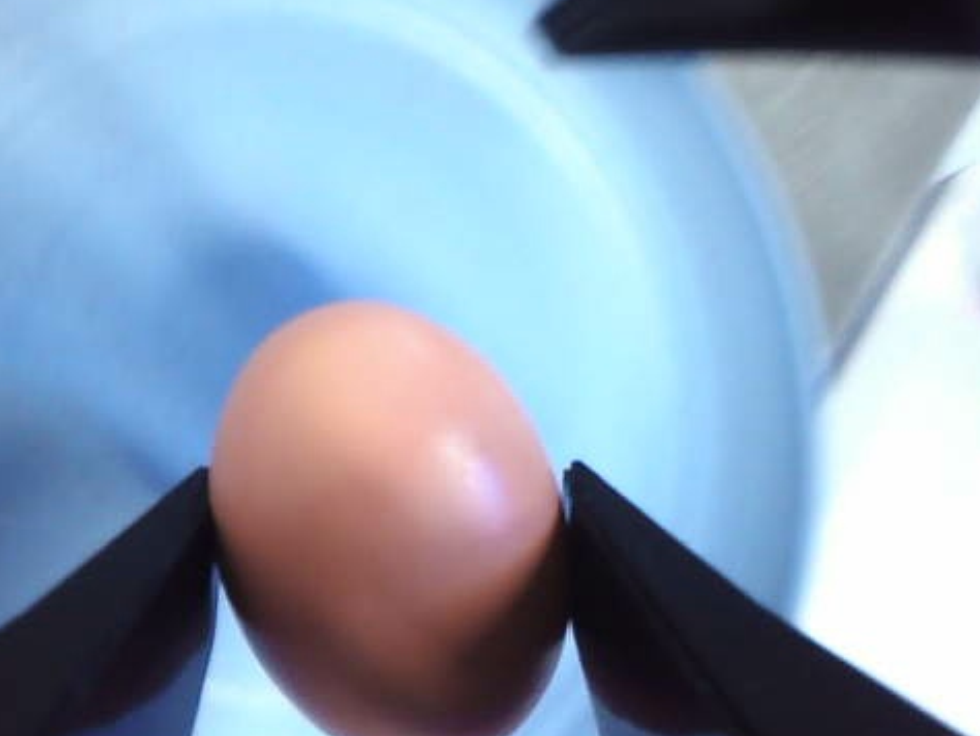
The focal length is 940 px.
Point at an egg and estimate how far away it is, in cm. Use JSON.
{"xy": [387, 511], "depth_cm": 9.5}
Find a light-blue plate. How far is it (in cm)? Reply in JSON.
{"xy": [162, 79], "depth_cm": 19.1}
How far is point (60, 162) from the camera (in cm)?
18.3
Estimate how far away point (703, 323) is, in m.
0.239
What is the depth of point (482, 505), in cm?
9.8
